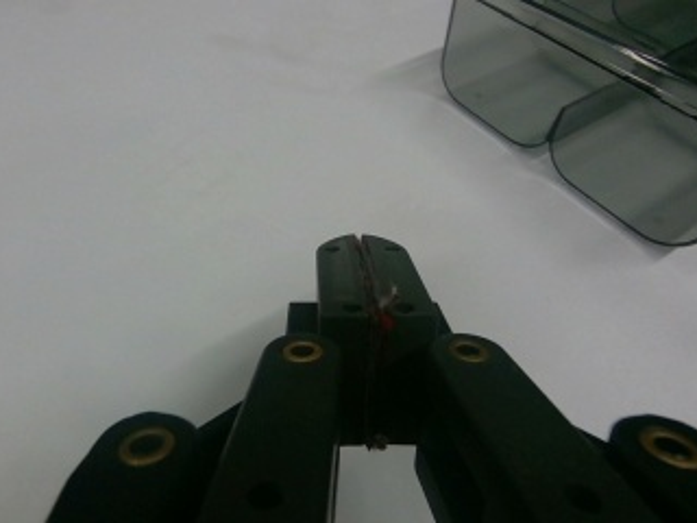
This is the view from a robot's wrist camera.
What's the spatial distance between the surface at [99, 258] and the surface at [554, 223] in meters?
Roughly 0.159 m in a straight line.
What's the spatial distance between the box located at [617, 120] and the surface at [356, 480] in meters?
Roughly 0.174 m in a straight line.
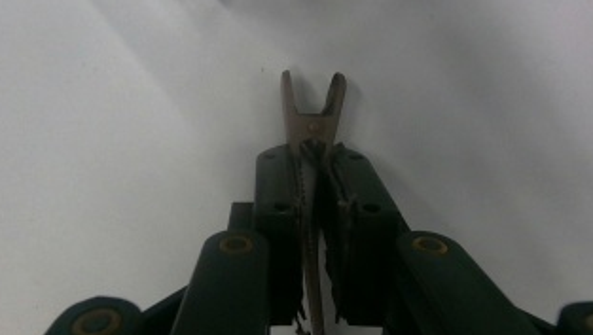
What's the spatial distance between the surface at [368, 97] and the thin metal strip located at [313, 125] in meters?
Roughly 0.026 m in a straight line.
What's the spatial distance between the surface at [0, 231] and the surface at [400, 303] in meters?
Roughly 0.106 m in a straight line.
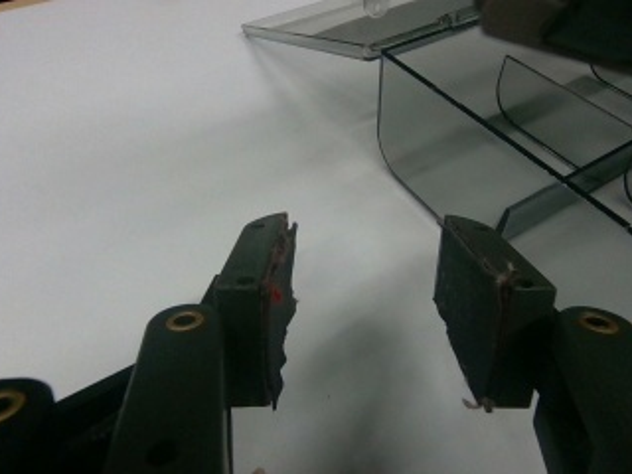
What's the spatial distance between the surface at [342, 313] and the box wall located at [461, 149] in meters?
Roughly 0.059 m in a straight line.
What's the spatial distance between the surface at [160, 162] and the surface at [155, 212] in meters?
Roughly 0.027 m in a straight line.
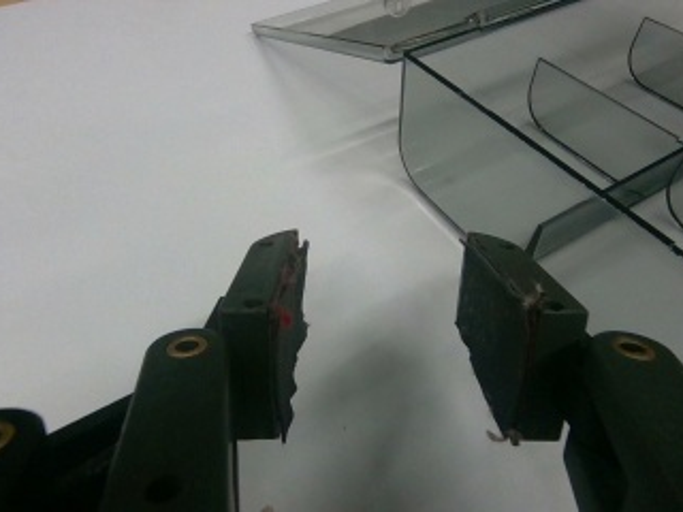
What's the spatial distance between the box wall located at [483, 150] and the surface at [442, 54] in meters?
Roughly 0.039 m in a straight line.
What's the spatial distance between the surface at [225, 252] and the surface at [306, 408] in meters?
Roughly 0.058 m in a straight line.
